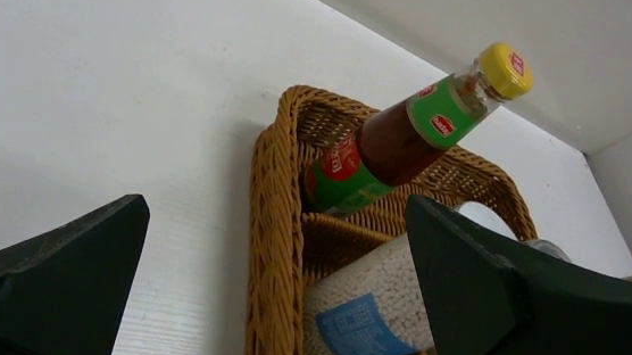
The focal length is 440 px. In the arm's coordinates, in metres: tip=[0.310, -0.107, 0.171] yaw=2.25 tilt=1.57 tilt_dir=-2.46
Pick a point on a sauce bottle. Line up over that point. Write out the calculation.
Sauce bottle: pixel (401, 140)
Where the gripper would land: (131, 333)
Offset right in the picture ≈ 0.110 m
Offset up in the picture ≈ 0.105 m
Picture right, in the arm's axes = (cos(yaw), sin(yaw)) = (cos(2.25), sin(2.25)) = (-0.628, 0.778)
Picture up, in the arm's axes = (-sin(yaw), cos(yaw)) = (-0.778, -0.628)
Move = offset right × picture right + offset up × picture up = 0.110 × (-0.628, 0.778) + 0.105 × (-0.778, -0.628) = (-0.151, 0.020) m
Goal = tip + move = (0.310, -0.107) + (-0.151, 0.020) = (0.159, -0.087) m
Distance to move = √((-0.151)² + 0.020²) = 0.152 m
Lined up before moving (within 0.02 m)? 0.152 ≥ 0.02, so no
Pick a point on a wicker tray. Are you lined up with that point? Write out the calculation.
Wicker tray: pixel (298, 246)
Where the gripper would land: (131, 333)
Offset right in the picture ≈ 0.074 m
Offset up in the picture ≈ 0.049 m
Picture right, in the arm's axes = (cos(yaw), sin(yaw)) = (cos(2.25), sin(2.25)) = (-0.628, 0.778)
Picture up, in the arm's axes = (-sin(yaw), cos(yaw)) = (-0.778, -0.628)
Move = offset right × picture right + offset up × picture up = 0.074 × (-0.628, 0.778) + 0.049 × (-0.778, -0.628) = (-0.085, 0.027) m
Goal = tip + move = (0.310, -0.107) + (-0.085, 0.027) = (0.225, -0.080) m
Distance to move = √((-0.085)² + 0.027²) = 0.089 m
Lined up (within 0.02 m)? 0.089 ≥ 0.02, so no
